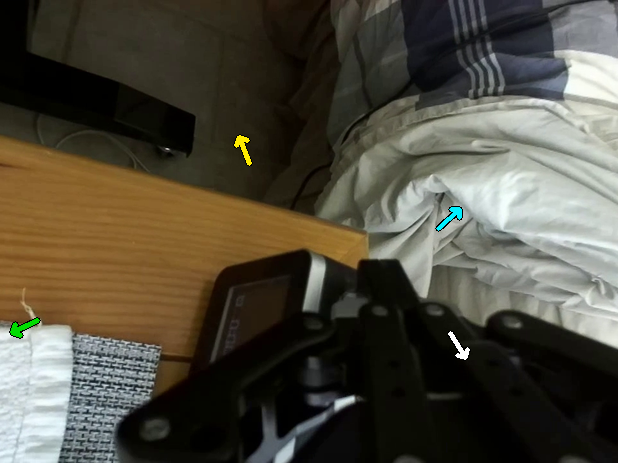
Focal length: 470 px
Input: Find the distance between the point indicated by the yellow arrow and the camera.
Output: 1.025 meters.
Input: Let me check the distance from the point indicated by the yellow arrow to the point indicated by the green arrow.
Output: 0.893 meters.
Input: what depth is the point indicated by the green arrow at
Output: 0.166 meters.
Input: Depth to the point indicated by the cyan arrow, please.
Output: 0.468 meters.
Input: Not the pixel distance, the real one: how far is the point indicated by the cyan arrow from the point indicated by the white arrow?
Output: 0.388 meters.
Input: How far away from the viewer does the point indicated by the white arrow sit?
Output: 0.100 meters.
